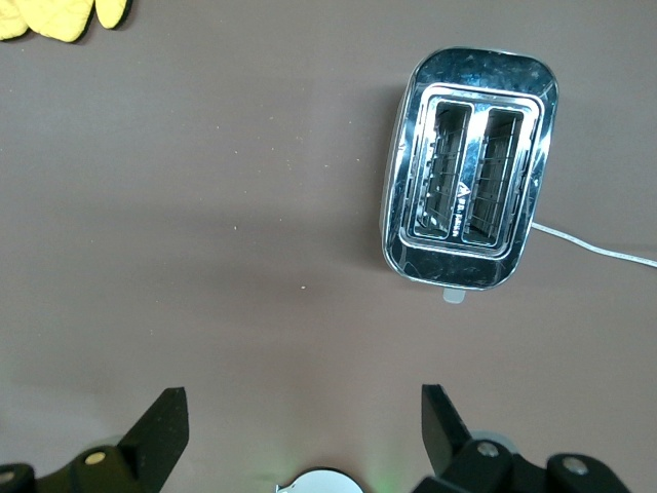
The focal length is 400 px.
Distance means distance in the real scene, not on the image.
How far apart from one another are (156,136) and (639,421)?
0.89 m

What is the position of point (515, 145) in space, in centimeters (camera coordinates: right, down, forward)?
(19.1, -10.6, 40.8)

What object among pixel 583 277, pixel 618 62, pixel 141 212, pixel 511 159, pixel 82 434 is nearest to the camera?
pixel 511 159

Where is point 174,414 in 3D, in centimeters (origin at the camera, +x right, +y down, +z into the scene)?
(-5.5, 5.8, 13.7)

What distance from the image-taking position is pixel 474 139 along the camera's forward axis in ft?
1.33

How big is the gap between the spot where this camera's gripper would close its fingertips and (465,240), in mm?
313

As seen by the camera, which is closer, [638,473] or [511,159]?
[511,159]

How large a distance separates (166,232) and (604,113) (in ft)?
2.22

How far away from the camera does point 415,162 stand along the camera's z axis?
16.27 inches

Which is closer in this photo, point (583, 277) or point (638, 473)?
point (583, 277)

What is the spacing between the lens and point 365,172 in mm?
597

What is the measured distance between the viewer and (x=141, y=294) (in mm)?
676

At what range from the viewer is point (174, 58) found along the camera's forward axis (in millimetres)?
589

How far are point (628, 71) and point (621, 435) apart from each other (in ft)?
1.84

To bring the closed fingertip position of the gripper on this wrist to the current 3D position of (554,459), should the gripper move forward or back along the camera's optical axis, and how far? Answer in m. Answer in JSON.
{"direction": "back", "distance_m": 0.064}

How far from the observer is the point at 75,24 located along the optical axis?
1.913 ft

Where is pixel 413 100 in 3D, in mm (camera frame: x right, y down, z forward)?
(83, -150, 401)

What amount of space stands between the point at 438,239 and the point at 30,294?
0.71 metres

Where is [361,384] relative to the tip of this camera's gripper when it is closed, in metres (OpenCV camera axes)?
(0.063, 0.171, 0.507)

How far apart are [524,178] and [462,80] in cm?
11.8

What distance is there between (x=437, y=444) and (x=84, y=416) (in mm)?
831

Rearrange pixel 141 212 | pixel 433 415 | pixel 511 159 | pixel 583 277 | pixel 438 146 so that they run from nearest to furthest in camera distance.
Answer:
pixel 433 415 → pixel 511 159 → pixel 438 146 → pixel 583 277 → pixel 141 212

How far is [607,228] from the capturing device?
57.8 cm

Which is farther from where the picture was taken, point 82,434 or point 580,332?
point 82,434

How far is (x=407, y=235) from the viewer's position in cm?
43.0

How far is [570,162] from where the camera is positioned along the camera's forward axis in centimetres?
56.5

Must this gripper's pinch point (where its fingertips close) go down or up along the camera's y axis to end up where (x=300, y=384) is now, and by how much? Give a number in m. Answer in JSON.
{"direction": "down", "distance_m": 0.175}
